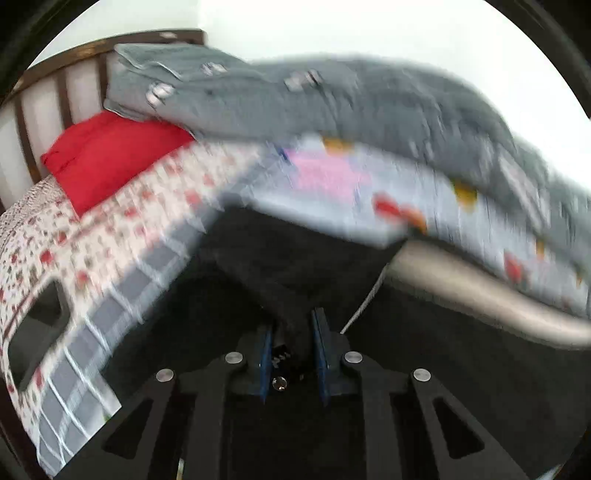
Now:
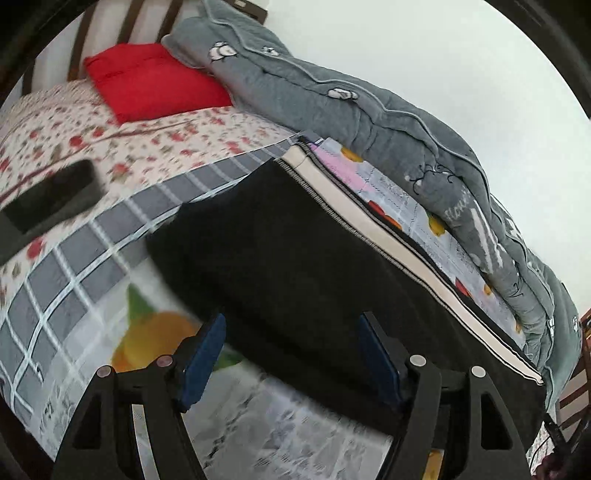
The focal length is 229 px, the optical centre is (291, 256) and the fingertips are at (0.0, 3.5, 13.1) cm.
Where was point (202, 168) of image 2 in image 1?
[155, 246]
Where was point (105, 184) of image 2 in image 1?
[70, 300]
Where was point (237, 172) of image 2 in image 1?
[192, 233]
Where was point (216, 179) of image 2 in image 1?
[169, 255]
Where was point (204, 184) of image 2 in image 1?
[156, 268]
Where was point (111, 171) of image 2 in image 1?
[75, 284]
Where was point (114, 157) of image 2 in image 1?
[76, 264]
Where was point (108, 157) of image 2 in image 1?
[71, 267]
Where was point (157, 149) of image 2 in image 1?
[113, 238]
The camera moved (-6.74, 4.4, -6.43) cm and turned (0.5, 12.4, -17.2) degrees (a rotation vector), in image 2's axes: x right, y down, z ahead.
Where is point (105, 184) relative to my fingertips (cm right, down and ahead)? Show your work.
Match in image 1: (70, 300)
Lens distortion: too large to triangulate
Depth ≈ 15.7 cm
Right of the camera ≈ -18.1 cm
Down from the camera ≈ -7.0 cm
From the fingertips = (right, down, depth) - fingertips = (-18.1, -7.0, 15.7) - (0.0, 3.5, 13.1) = (-18.1, -10.5, 2.6) cm
Is that point where the fingertips would close? no
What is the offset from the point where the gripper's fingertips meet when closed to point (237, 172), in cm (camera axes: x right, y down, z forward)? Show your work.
Match in image 1: (192, 233)
Lens distortion: small
With the camera's turn undone = (192, 233) rotated by (-0.5, -12.4, 17.2) degrees = (140, 193)
Shift in x = 140 - 237 = -97 px
Pixels from centre = 140 - 291 = -151 px
Depth = (focal length * move right - pixels from centre * move ahead) / shift = (229 * (-6.74) - (-151) * (-6.43)) / (-97) = (-1543.46 - 970.93) / (-97) = -2514.39 / (-97) = 25.9 cm
Right of the camera ≈ -6.6 cm
Down from the camera ≈ -10.3 cm
From the fingertips = (right, down, depth) - fingertips = (-6.6, -10.3, 25.9) - (0.0, 3.5, 13.1) = (-6.6, -13.8, 12.8) cm
Is that point where the fingertips would close? no
